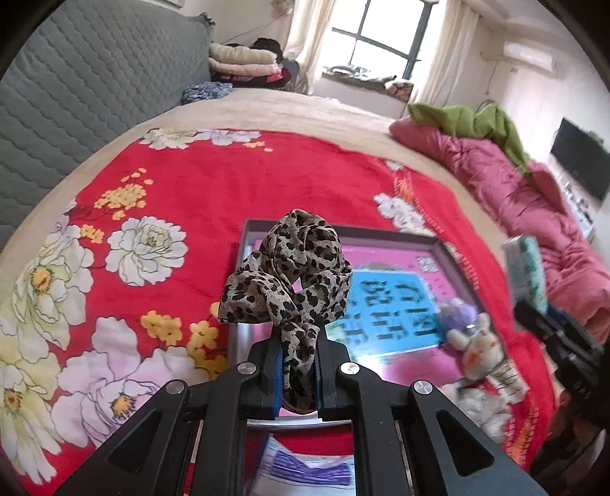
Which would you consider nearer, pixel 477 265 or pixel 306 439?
pixel 306 439

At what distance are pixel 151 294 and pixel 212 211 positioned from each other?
0.151 metres

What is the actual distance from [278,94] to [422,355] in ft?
4.927

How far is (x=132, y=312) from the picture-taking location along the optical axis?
0.179m

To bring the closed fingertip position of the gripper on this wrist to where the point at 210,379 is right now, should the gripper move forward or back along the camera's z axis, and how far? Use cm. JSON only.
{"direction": "forward", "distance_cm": 3.6}

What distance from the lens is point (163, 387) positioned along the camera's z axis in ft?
0.204

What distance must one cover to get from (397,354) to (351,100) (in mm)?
2892

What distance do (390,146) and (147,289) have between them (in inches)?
36.09

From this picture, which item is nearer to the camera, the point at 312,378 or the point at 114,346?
the point at 312,378

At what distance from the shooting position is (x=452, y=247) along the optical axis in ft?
1.216

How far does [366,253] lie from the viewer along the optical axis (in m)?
0.318

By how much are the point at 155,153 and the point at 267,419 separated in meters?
0.498

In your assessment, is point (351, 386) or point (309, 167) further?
point (309, 167)

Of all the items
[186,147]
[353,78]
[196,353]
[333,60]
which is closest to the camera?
[196,353]

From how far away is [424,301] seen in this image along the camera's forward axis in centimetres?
27.4

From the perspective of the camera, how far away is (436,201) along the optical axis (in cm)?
49.9

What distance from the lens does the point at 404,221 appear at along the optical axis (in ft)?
1.295

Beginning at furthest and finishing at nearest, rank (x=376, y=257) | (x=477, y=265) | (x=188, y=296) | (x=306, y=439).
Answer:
(x=477, y=265) → (x=376, y=257) → (x=188, y=296) → (x=306, y=439)

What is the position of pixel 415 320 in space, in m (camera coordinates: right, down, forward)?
(0.135, 0.069, 0.248)

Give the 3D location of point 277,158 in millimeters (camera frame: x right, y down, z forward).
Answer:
(-47, -211, 446)

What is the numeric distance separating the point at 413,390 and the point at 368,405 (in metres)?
0.018

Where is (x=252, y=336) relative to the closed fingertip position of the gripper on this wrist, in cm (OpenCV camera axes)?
(-4.3, 3.2, 7.1)

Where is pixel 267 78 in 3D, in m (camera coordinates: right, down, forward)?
(-0.237, -1.315, 1.303)

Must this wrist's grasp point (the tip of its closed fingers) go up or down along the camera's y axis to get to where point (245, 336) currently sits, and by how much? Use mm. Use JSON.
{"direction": "down", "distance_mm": 31}

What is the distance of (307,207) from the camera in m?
0.362

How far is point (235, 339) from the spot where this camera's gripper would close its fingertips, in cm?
7.4

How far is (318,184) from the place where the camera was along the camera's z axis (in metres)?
0.412
